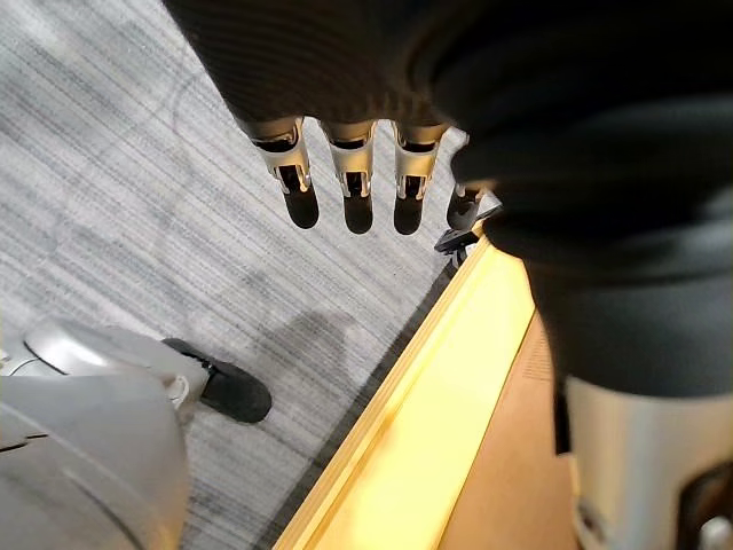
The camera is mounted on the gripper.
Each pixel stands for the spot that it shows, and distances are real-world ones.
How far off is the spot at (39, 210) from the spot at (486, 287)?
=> Around 61.3 cm.
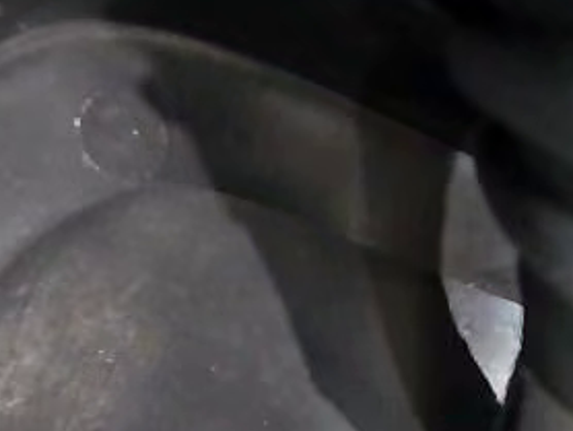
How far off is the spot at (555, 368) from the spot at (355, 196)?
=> Around 4.7 cm.
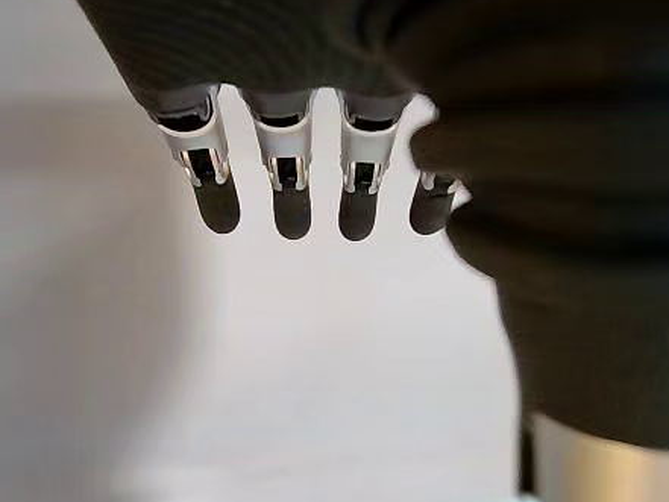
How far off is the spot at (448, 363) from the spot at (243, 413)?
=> Around 26.9 cm.
